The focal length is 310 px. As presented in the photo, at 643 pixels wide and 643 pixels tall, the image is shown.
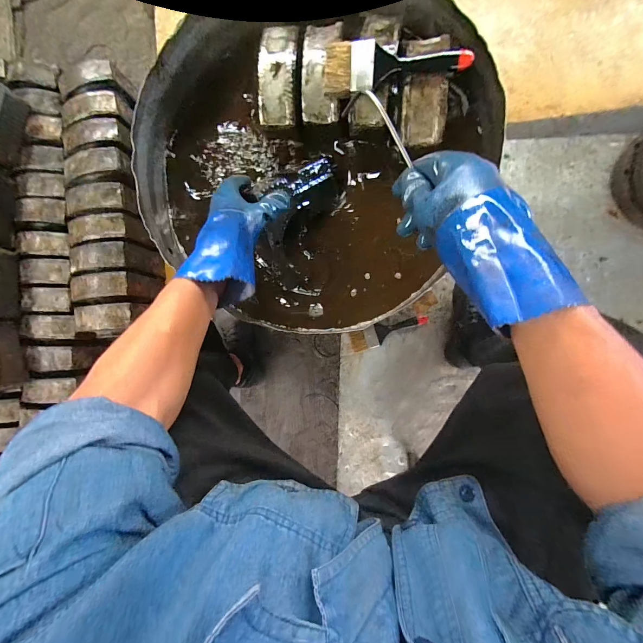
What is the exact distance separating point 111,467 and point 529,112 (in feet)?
4.015

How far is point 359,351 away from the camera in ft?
2.739

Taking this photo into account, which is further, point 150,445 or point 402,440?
point 402,440

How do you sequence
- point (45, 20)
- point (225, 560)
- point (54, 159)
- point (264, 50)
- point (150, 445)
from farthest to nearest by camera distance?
point (45, 20), point (54, 159), point (264, 50), point (150, 445), point (225, 560)

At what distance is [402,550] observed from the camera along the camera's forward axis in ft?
0.856

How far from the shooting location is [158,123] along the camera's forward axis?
0.545m

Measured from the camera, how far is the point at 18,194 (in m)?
0.817

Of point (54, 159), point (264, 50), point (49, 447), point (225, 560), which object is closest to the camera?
point (225, 560)

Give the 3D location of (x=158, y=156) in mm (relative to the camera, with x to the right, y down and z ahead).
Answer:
(-296, -298, 561)

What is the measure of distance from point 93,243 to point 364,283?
71.1 centimetres

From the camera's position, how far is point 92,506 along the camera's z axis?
203 millimetres

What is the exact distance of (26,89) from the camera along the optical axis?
0.817 metres

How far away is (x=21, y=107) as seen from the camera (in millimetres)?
802

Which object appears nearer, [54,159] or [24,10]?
[54,159]

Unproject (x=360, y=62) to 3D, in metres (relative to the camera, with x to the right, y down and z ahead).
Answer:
(0.056, -0.372, 0.445)

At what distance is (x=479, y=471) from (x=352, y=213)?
43.2cm

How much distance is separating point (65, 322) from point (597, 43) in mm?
1604

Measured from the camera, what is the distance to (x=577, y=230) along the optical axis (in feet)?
2.678

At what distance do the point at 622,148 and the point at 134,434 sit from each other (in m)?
1.171

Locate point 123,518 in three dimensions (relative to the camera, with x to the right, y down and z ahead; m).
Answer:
(-0.133, 0.131, 0.207)

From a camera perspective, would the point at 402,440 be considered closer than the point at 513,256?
No

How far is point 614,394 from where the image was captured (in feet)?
0.730

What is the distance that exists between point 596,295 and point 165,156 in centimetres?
105.6
